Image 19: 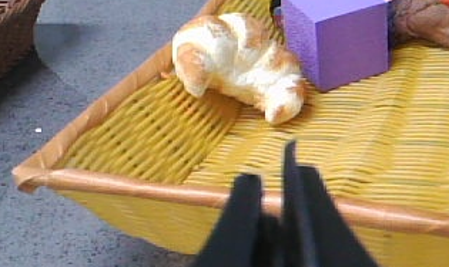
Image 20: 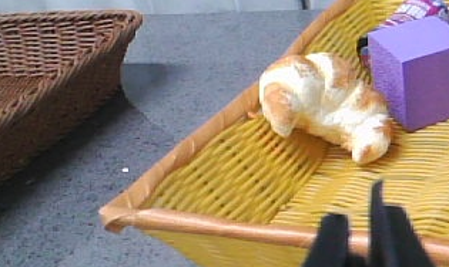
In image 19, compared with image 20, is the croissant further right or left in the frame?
Left

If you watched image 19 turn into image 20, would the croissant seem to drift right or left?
Right

